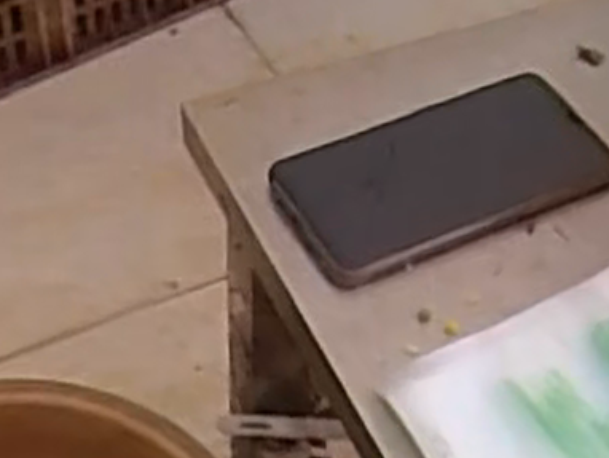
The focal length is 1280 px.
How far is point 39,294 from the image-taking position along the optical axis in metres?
1.167

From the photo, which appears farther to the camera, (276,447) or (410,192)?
(276,447)

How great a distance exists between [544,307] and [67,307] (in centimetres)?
68.8

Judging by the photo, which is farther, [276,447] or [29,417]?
[29,417]

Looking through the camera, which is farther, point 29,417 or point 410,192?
point 29,417

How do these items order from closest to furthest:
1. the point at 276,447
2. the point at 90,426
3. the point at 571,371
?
the point at 571,371, the point at 276,447, the point at 90,426

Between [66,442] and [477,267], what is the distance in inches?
17.24

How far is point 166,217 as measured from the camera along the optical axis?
48.81 inches

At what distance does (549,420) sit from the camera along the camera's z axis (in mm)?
501

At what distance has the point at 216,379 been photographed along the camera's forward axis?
110.6 cm

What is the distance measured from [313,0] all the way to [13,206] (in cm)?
48.8

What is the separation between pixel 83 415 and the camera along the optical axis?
2.943 feet

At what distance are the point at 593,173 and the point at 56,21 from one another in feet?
2.726

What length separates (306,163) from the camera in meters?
0.601

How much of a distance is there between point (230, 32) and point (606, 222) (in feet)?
3.125

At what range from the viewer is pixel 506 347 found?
1.741 ft

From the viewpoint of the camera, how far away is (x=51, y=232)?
1.209 metres

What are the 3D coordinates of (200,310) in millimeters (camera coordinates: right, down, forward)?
(-94, 74, 1166)

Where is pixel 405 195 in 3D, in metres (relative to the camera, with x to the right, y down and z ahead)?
(0.047, -0.015, 0.591)

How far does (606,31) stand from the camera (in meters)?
0.681

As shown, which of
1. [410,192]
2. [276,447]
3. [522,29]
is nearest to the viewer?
[410,192]

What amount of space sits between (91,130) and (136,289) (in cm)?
24.0

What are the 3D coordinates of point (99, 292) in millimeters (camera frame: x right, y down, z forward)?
(-185, 58, 1173)
